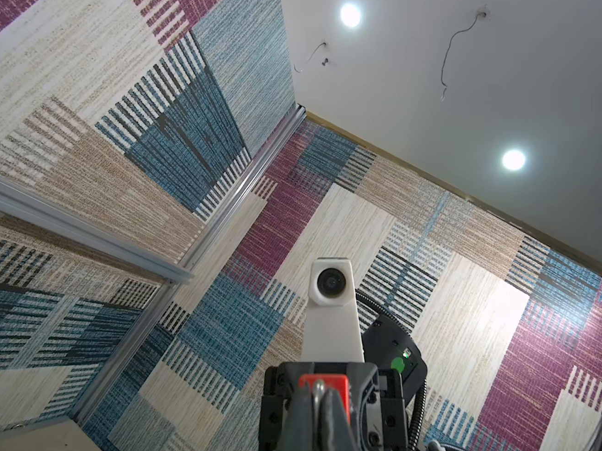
So how far away from us is the spot at x=451, y=218 in this picture?

31.5 inches.

Judging from the image, how far is the spot at x=401, y=314 from the spot at x=64, y=428?

30.9 inches.

Quick sanity check: the spot at x=238, y=430 more than 54 inches out from the camera? True or false?

False.

I'm checking: the spot at x=79, y=74 further than 8.7 inches from the camera? True or false?

True.

Distance between the spot at x=391, y=41 and the spot at x=41, y=245 please

47.4 inches.

Give me the direct distance from the spot at x=238, y=430 to the spot at x=79, y=74.

28.1 inches.

Work out how far the spot at x=401, y=314 is from the camera's viewpoint.

29.2 inches.

what is distance of the spot at x=64, y=428 to the camera

27.2 inches.

